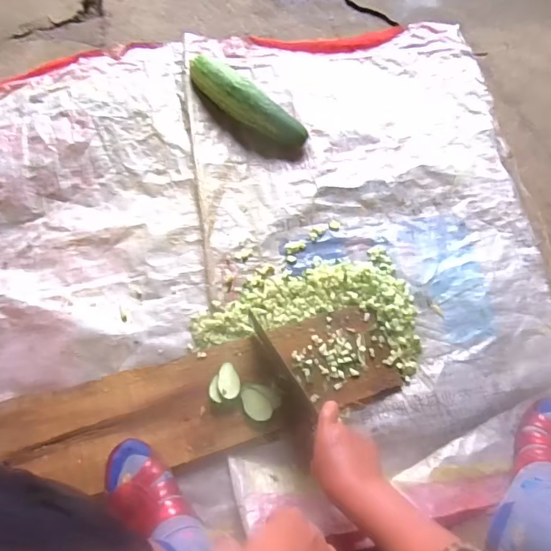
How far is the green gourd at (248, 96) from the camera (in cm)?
81.7
